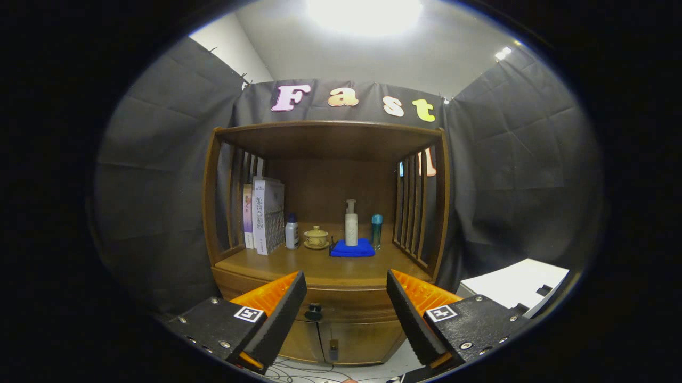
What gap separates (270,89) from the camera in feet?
3.603

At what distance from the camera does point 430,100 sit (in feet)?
3.936

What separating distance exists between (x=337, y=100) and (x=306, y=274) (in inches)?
50.66

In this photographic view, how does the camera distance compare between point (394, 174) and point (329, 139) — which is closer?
point (329, 139)

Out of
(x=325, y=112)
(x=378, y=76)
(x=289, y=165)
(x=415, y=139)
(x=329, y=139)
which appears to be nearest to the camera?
(x=415, y=139)

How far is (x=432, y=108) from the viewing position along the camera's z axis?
1181 millimetres

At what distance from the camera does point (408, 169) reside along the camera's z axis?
1.734 ft

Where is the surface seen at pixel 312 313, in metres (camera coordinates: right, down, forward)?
(-0.068, 0.276, 0.283)

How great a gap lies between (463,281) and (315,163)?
74.9 centimetres

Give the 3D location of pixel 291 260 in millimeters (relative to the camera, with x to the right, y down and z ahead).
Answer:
(-149, 196, 438)

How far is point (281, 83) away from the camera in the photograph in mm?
1123

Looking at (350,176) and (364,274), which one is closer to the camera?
(364,274)

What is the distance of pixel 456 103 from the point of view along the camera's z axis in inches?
40.94

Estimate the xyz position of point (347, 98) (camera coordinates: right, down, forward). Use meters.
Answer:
(0.018, -0.881, 1.126)

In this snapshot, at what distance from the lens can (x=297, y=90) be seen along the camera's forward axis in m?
1.115

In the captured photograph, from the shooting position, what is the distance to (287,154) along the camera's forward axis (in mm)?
567

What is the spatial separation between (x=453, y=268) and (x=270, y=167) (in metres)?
1.358

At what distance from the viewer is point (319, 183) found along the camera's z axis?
0.653 metres

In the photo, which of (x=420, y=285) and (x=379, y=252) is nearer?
(x=420, y=285)

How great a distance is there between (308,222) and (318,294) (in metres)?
0.372

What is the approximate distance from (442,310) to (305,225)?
626 millimetres

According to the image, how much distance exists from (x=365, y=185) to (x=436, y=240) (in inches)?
15.05

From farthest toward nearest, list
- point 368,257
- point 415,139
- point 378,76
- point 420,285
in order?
1. point 378,76
2. point 368,257
3. point 415,139
4. point 420,285
